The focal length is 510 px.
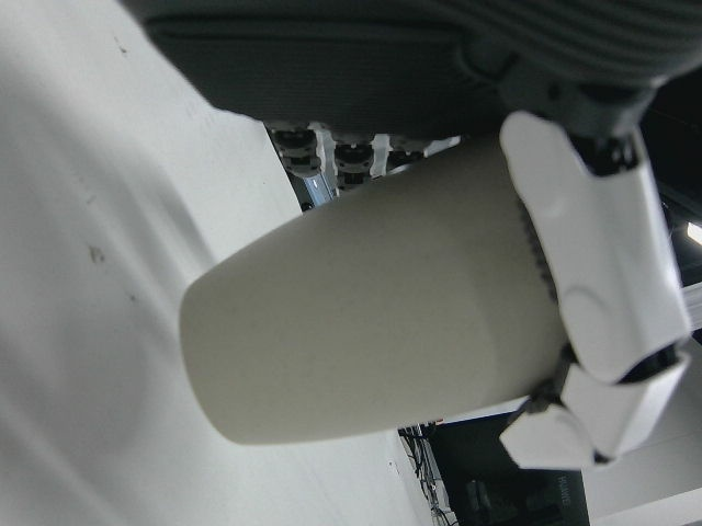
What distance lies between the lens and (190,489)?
0.20 m

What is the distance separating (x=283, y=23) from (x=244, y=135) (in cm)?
40.8

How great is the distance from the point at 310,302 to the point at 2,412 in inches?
3.25

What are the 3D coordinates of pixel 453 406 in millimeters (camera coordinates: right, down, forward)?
(23, 33, 115)

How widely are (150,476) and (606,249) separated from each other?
163 millimetres

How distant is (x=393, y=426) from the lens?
12.4cm

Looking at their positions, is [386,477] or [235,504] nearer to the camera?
[235,504]

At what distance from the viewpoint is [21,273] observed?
0.14 meters

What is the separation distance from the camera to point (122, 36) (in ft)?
0.90

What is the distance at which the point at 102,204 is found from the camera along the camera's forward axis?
0.20 metres

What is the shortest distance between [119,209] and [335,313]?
0.14 metres

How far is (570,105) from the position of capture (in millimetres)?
71

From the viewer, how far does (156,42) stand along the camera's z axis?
8.3 centimetres

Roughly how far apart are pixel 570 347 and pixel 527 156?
0.04 meters

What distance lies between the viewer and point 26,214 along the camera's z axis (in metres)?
0.16

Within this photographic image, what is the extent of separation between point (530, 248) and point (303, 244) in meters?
0.05

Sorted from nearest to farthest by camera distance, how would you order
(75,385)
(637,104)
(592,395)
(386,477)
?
(637,104)
(592,395)
(75,385)
(386,477)

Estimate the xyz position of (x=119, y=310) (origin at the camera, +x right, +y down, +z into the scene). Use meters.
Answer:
(-0.086, 0.018, 0.187)

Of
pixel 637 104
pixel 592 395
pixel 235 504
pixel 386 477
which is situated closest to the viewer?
pixel 637 104

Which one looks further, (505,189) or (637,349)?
(505,189)

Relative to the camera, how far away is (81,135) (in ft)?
0.66

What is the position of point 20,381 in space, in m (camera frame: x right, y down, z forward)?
(-0.087, 0.032, 0.133)

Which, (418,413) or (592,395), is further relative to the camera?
(418,413)
